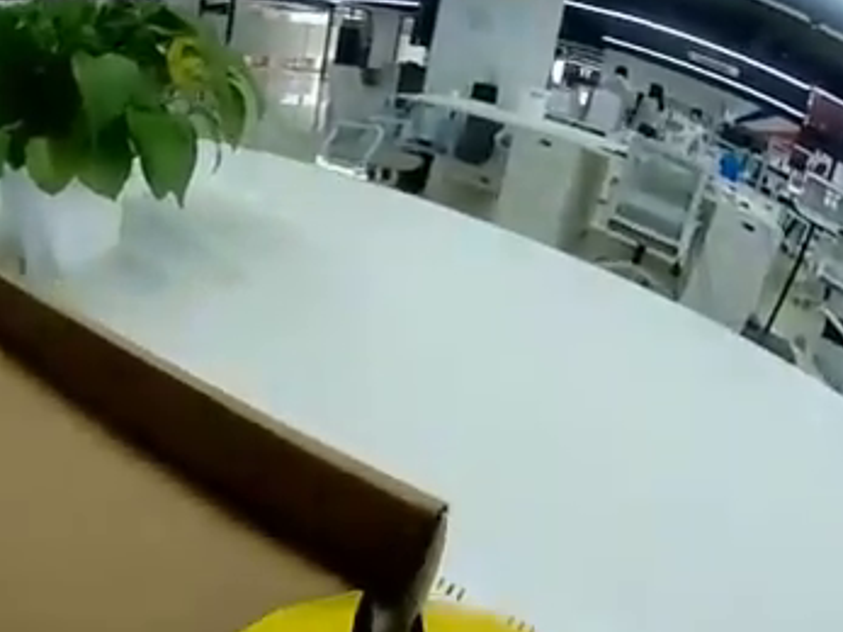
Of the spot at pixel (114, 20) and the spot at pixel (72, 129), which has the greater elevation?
spot at pixel (114, 20)
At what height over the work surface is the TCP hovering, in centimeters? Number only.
11
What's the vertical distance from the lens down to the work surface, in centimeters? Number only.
22
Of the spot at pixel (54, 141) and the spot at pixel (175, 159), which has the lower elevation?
spot at pixel (175, 159)
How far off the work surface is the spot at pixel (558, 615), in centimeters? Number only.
0
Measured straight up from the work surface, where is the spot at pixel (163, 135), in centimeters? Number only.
15
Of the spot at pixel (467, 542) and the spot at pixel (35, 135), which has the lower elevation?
spot at pixel (467, 542)
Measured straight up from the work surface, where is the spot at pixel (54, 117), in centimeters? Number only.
17
